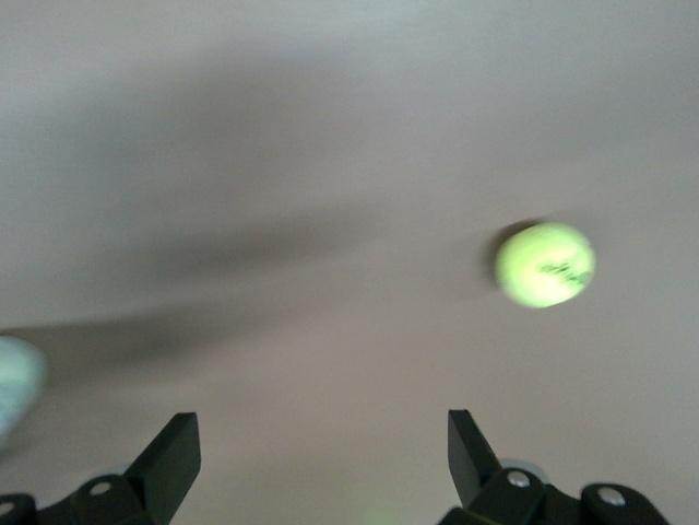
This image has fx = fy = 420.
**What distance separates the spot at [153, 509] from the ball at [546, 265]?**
That's roughly 0.299 meters.

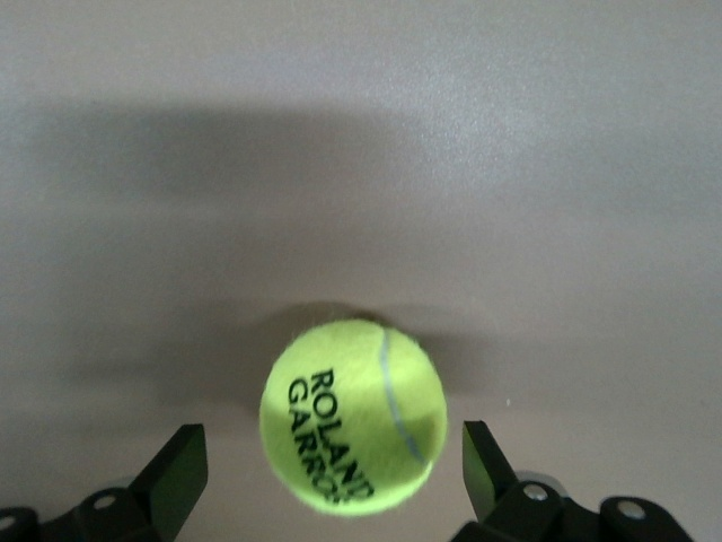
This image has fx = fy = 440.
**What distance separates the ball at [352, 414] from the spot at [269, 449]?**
That's roughly 0.033 meters.

